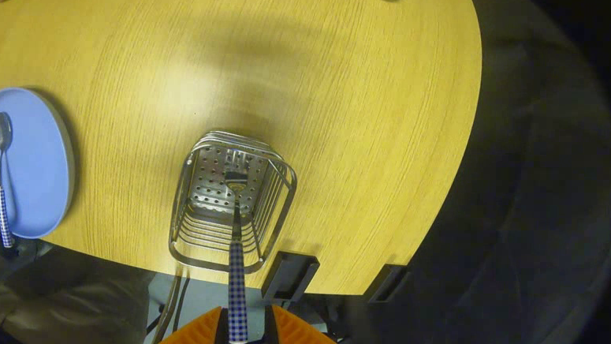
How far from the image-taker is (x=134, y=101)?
0.210 m

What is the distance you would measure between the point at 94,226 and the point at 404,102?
41.3 cm

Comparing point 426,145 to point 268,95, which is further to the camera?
point 426,145

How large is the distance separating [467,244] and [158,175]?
2.488ft

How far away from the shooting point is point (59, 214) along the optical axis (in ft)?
0.626

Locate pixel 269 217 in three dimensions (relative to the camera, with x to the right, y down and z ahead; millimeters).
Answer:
(-39, 56, 273)

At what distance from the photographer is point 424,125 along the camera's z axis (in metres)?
0.302

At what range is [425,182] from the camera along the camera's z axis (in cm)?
32.7

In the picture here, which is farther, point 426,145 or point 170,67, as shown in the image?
point 426,145

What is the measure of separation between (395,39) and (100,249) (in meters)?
0.478

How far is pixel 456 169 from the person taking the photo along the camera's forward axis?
0.333 metres

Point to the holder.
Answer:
(229, 203)

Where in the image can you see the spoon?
(2, 132)

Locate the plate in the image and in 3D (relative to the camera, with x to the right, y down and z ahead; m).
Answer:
(42, 152), at (-0.287, -0.043, 0.177)

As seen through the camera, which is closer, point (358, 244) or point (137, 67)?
point (137, 67)

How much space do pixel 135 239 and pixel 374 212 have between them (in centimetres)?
30.2

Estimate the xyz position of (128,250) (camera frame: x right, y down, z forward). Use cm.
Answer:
(-21.8, 10.7, 25.1)

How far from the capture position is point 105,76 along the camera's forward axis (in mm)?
190

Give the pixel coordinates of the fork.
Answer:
(237, 246)

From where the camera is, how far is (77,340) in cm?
18.3

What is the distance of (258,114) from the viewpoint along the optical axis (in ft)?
0.822
